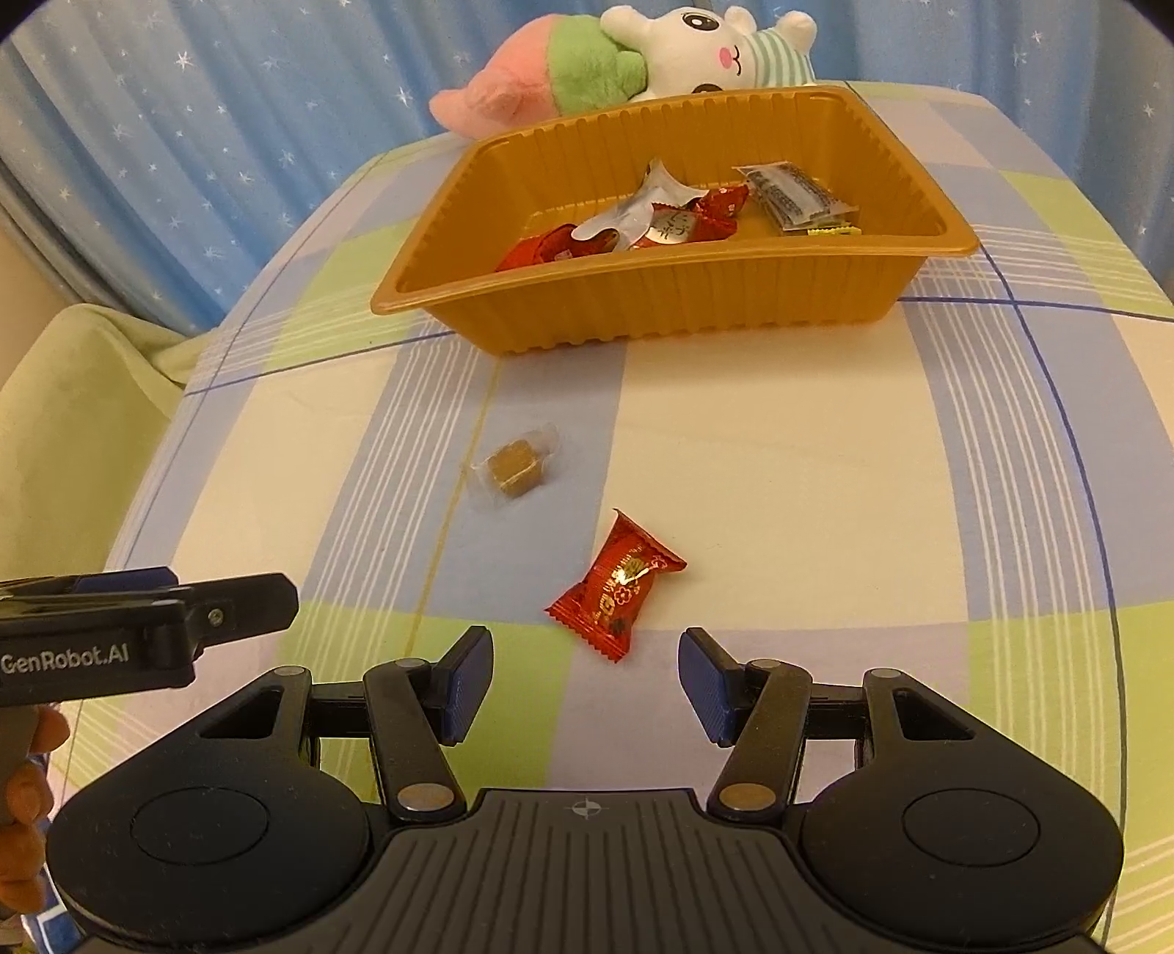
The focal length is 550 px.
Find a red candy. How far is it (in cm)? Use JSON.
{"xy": [601, 607], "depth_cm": 19.1}
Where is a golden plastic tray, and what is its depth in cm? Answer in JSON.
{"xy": [532, 180], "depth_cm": 34.8}
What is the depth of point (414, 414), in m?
0.292
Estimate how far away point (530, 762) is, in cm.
18.2
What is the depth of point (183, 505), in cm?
32.6
